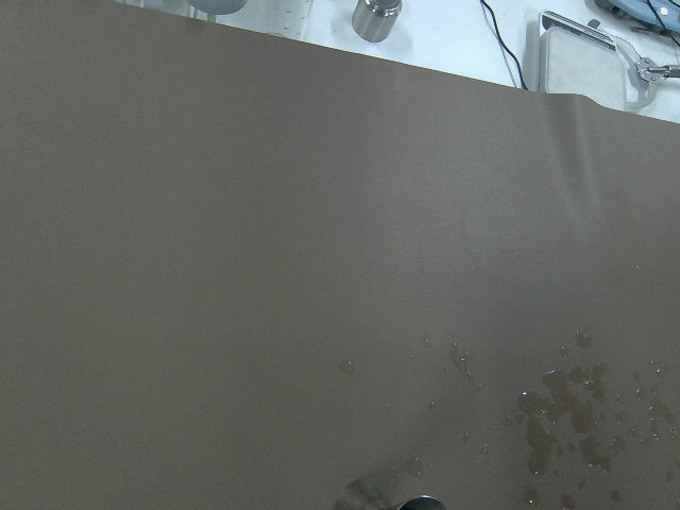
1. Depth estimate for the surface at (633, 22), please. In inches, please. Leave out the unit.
33.8
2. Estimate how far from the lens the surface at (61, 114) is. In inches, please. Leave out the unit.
16.6
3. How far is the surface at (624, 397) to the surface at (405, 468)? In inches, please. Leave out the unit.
9.8
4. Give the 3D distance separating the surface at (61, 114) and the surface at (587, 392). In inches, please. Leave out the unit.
21.6
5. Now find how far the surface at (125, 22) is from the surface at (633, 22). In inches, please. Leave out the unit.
33.0
